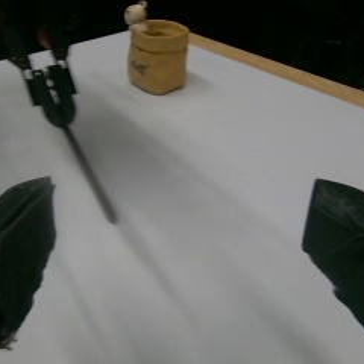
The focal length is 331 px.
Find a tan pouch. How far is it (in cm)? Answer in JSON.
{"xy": [156, 58], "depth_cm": 41.4}
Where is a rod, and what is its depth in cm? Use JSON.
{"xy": [87, 175], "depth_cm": 31.8}
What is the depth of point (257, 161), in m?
0.331
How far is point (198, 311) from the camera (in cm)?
21.1
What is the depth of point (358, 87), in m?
1.813
